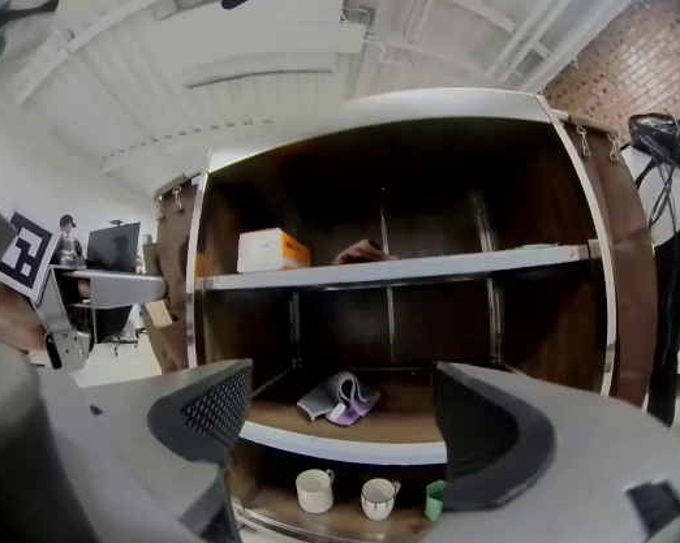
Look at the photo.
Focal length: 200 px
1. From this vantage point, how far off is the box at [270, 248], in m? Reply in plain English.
The image puts the box at [270, 248] at a depth of 0.320 m.
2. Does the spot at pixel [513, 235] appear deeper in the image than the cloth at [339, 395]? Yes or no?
yes
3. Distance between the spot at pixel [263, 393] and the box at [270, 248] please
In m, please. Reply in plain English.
The direct distance between the spot at pixel [263, 393] and the box at [270, 248] works out to 0.404 m.
